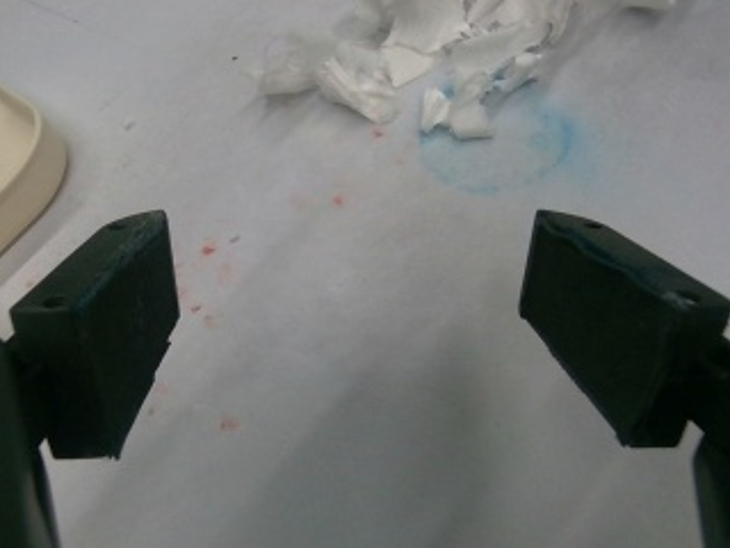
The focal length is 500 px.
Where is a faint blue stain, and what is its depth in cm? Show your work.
Position in the image: (534, 154)
Edge pixels: (420, 155), (582, 130)
Span in pixels = sqrt((582 - 420)^2 + (155 - 130)^2) = 164 px
Physical span ≈ 4.8 cm
Depth = focal length * physical span / span in pixels = 500 * 4.8 / 164 = 14.6 cm
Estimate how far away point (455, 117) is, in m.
0.15
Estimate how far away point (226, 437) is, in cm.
12.9
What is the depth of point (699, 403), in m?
0.07
